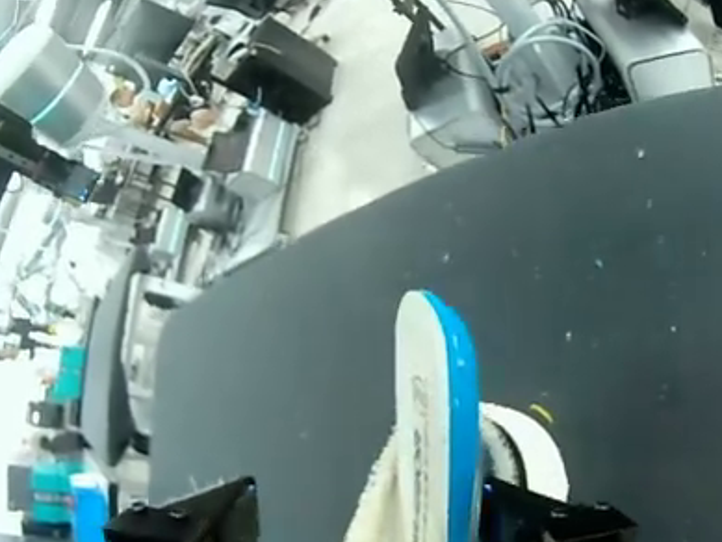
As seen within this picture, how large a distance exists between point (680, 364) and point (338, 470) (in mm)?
209

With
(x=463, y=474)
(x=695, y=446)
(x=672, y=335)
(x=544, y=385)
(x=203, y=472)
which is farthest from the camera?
(x=203, y=472)

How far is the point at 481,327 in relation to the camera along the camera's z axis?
194 millimetres

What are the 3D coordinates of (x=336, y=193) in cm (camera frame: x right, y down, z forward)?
(-10.1, -32.8, 164.2)

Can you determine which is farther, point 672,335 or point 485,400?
point 485,400

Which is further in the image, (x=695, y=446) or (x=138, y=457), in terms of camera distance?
(x=138, y=457)

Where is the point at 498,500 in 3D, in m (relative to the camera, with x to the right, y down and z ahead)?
(0.034, 0.054, 0.079)

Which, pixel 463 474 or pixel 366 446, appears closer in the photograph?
pixel 463 474

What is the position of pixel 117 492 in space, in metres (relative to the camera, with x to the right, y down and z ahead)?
(-0.783, 0.652, 0.913)

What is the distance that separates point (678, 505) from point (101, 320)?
1929 millimetres

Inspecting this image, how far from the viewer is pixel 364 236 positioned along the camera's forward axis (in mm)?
285

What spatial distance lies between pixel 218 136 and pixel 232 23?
2394 mm

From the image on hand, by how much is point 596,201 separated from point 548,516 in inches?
6.16

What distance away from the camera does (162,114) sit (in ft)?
6.406

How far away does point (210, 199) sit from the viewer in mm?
2118

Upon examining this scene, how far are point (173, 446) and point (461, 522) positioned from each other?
0.502 meters

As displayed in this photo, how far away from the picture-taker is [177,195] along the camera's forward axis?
2120 millimetres

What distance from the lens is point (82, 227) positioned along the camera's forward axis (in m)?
3.076

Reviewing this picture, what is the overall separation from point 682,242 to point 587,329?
63mm

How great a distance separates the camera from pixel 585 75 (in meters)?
0.750

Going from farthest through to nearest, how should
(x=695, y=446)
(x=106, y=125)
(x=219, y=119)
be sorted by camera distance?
(x=219, y=119) → (x=106, y=125) → (x=695, y=446)

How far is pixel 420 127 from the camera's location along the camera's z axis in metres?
0.932

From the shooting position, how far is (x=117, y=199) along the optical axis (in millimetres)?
2960
